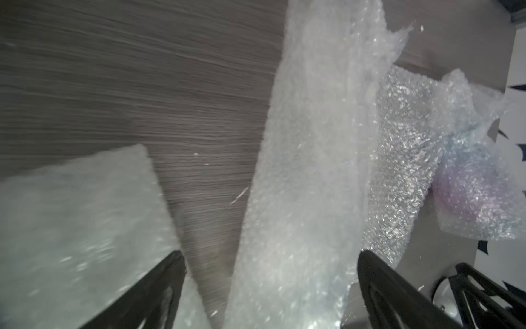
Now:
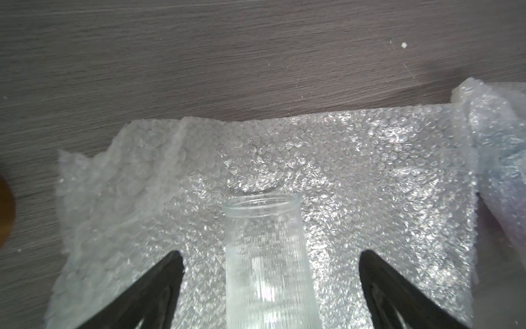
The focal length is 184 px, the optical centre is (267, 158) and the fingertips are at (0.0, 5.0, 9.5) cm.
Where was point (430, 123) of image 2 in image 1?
[429, 92]
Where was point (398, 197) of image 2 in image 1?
[391, 146]
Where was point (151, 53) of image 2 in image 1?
out of view
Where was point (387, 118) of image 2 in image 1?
[403, 77]
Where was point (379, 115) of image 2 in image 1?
[399, 72]
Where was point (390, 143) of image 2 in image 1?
[398, 100]
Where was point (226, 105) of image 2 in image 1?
out of view
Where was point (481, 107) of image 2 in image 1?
[459, 92]
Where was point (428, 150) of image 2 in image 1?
[420, 113]
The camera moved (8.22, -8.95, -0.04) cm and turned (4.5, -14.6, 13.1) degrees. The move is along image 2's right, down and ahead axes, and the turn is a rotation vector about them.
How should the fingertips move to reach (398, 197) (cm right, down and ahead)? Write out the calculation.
Same point in image 1: (391, 146)
Lens distortion: small
With the camera's turn undone = (391, 146) rotated by (-4.5, 14.6, -13.1) degrees = (467, 119)
Parallax in y = 119 - 197 = -78 px
Pixels from centre = 119 - 158 = -39 px
Depth = (focal length * move down - pixels from centre * move ahead) / parallax = (184 * (-8.95) - (-39) * (-0.04)) / (-78) = (-1646.8 - 1.56) / (-78) = -1648.36 / (-78) = 21.1 cm
Right of the camera ~ 15.0 cm
Down from the camera ~ 4.3 cm
Offset = (right, down, depth) - fingertips = (15.0, 4.3, 21.1) - (0.0, 5.0, 9.5) = (15.0, -0.7, 11.6) cm
Between the fingers? no
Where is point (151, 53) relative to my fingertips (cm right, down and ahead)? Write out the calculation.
Same point in image 1: out of view, so can't triangulate
Depth by eye ~ 17.9 cm
Right of the camera ~ -11.4 cm
Down from the camera ~ -9.6 cm
Offset = (right, down, depth) - fingertips = (-11.4, -9.6, 17.9) - (0.0, 5.0, 9.5) = (-11.4, -14.6, 8.4) cm
Between the fingers? no
